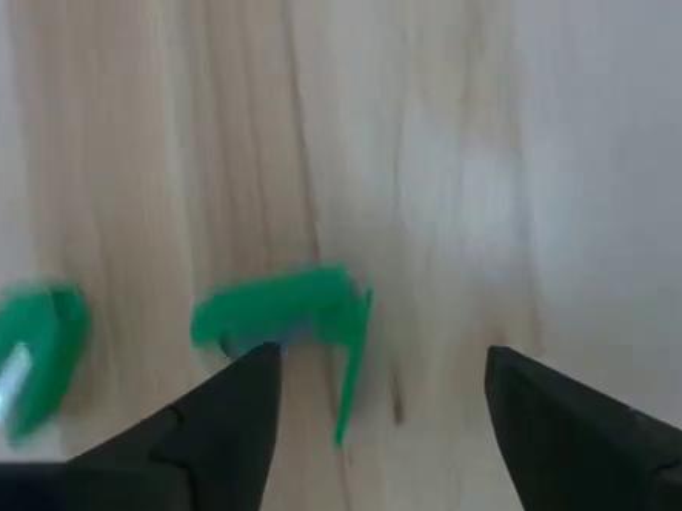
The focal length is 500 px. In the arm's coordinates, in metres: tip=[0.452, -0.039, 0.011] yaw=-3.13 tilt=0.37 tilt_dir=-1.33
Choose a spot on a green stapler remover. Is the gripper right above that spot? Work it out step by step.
Green stapler remover: at (291, 314)
Spot straight below the gripper: (388, 352)
Error right in the picture ≈ -0.022 m
Error up in the picture ≈ 0.011 m
Picture right, in the arm's axes = (cos(yaw), sin(yaw)) = (cos(-3.13), sin(-3.13)) = (-1.000, -0.012)
Picture up, in the arm's axes = (-sin(yaw), cos(yaw)) = (0.012, -1.000)
Move = error right · picture right + error up · picture up = -0.022 · (-1.000, -0.012) + 0.011 · (0.012, -1.000) = (0.022, -0.011) m
New position = tip + move = (0.452, -0.039) + (0.022, -0.011) = (0.474, -0.050) m
Distance to move = √(0.022² + (-0.011)²) = 0.025 m
Lined up (within 0.02 m)? 0.025 ≥ 0.02, so no
